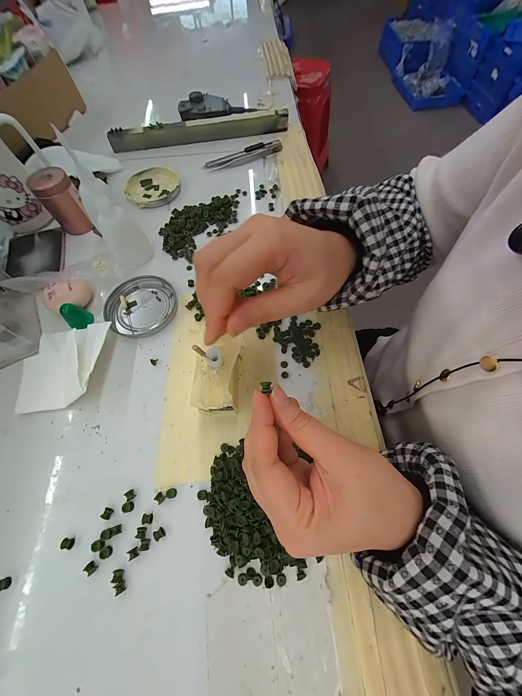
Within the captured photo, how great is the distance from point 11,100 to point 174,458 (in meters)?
0.584

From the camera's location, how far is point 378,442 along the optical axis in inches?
8.86

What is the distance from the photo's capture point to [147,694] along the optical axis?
166mm

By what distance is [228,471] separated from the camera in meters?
0.210

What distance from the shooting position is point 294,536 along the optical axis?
0.133 metres

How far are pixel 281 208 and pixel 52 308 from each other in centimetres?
31.2

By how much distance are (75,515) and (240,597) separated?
0.144 metres

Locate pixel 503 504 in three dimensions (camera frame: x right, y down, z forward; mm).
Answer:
(151, 97, 159)

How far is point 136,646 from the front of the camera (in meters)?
0.175

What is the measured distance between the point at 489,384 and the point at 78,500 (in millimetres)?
326

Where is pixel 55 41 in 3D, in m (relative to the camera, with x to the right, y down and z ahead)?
(-0.477, -0.710, 0.590)

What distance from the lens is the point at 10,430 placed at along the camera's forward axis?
0.787ft

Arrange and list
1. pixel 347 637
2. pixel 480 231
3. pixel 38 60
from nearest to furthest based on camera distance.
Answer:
pixel 347 637 → pixel 480 231 → pixel 38 60

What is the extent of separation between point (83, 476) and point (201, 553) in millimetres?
120

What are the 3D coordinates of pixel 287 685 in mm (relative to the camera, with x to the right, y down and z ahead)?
(17, 218, 165)

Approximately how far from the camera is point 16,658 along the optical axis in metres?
0.174

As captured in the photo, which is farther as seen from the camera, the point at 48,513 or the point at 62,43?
the point at 62,43

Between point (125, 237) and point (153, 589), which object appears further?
point (125, 237)

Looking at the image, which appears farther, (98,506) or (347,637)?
(98,506)

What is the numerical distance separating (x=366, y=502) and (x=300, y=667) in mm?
135

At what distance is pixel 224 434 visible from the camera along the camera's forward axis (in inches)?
9.12

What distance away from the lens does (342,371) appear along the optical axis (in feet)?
0.831

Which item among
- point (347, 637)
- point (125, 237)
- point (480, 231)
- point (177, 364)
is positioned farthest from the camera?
point (125, 237)
